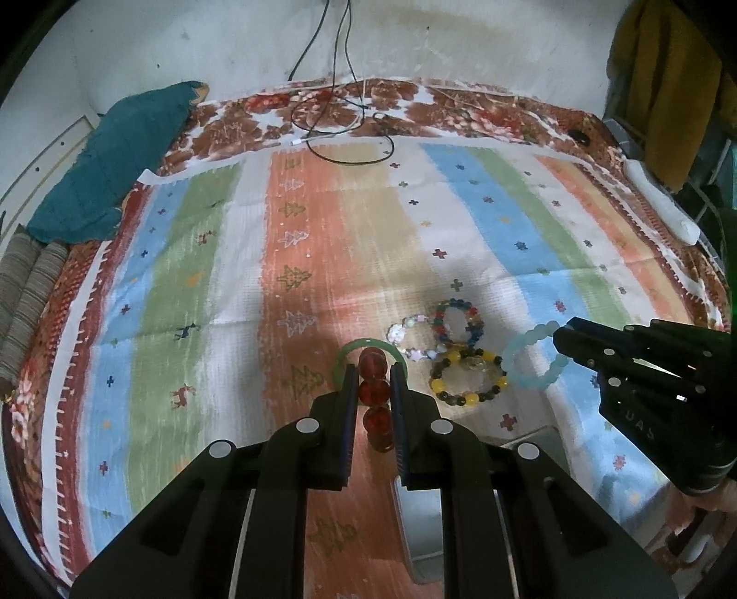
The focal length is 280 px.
Prompt: Give me the range from the camera to the spot at pixel (x=180, y=273). (Unit: centimetres) Roughly is fine.
Response: About 33 cm.

Prompt: Give me the range from the camera to the spot at pixel (x=232, y=190). (Unit: centimetres) Roughly is fine.
Response: About 43 cm.

Prompt: Give me the range from the camera to the spot at pixel (x=434, y=512). (Unit: centimetres) Roughly is fine.
Response: About 20 cm.

Prompt: Give me the range from the camera to the spot at pixel (x=385, y=244). (Unit: centimetres) Roughly is fine.
Response: About 37 cm.

